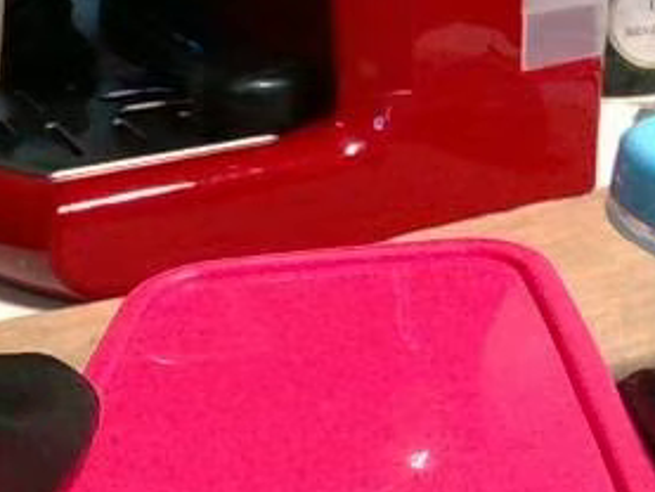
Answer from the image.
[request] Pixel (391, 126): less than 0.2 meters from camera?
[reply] no
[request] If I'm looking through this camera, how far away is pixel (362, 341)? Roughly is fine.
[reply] Estimated at 0.12 meters.
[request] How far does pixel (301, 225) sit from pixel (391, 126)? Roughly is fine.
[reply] I'd say 0.04 meters.
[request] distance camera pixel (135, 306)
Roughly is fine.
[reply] Approximately 0.14 meters.
